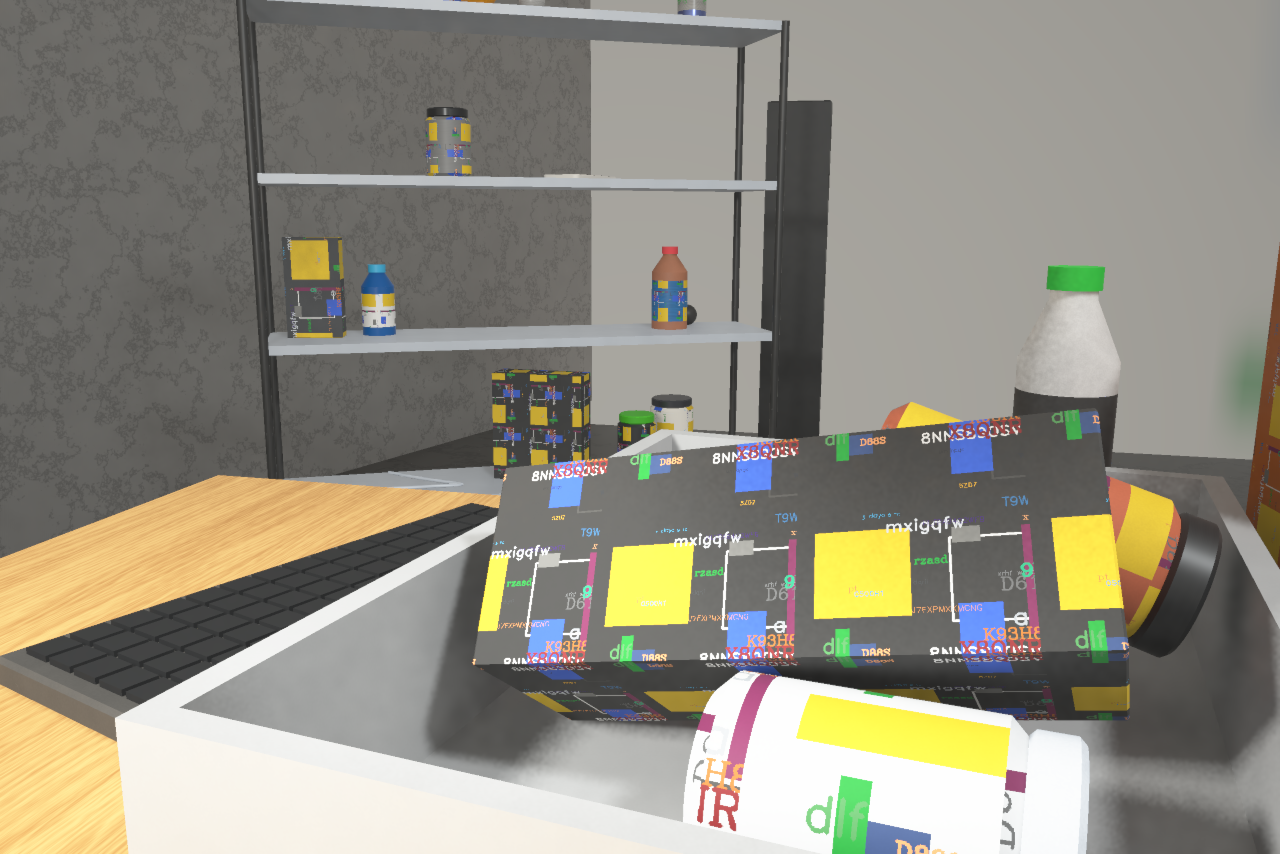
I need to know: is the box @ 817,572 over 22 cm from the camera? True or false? True
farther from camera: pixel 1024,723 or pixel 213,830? Pixel 1024,723
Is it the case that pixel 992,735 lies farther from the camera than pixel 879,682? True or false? False
